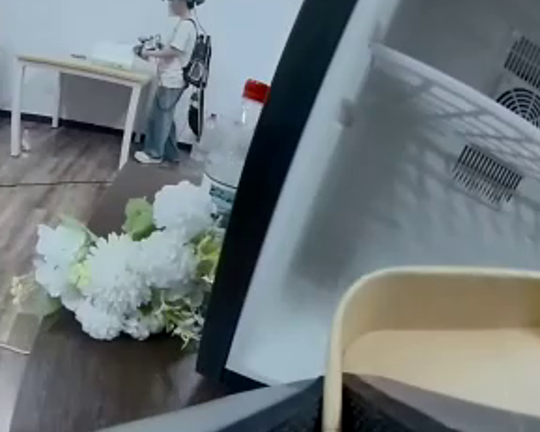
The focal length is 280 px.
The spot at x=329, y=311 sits 259 millimeters from the camera.
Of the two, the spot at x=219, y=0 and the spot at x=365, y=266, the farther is the spot at x=219, y=0.
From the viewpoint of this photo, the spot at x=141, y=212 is 223 millimeters away.
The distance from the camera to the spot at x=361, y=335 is 128 millimeters.
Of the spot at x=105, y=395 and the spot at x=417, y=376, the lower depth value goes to the spot at x=417, y=376.
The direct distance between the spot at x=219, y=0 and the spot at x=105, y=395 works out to 3201 millimeters.
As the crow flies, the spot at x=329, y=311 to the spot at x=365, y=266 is 115 millimeters.
